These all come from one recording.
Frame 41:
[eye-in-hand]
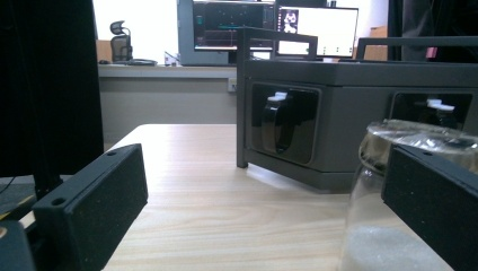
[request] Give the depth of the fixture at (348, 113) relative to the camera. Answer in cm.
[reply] 21.3 cm
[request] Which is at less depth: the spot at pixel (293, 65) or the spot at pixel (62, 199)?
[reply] the spot at pixel (62, 199)
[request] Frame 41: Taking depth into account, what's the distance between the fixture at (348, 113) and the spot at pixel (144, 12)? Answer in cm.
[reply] 310.0 cm
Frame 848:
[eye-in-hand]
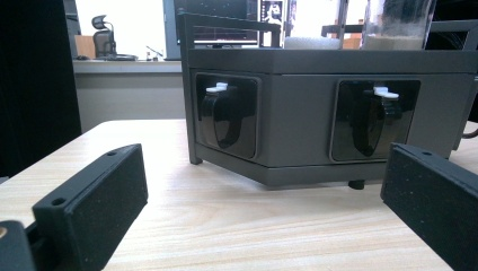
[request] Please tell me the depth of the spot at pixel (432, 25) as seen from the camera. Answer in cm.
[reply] 35.1 cm
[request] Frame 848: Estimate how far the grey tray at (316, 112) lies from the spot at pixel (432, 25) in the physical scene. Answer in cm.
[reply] 29.4 cm
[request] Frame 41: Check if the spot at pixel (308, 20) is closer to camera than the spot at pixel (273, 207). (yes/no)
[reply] no
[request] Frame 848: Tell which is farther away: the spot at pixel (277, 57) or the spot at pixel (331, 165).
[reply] the spot at pixel (331, 165)
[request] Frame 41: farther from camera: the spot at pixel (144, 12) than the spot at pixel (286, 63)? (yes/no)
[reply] yes
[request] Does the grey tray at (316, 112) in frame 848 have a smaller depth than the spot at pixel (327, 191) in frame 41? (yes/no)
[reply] yes
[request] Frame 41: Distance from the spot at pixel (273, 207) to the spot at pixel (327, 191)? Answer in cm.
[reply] 6.5 cm
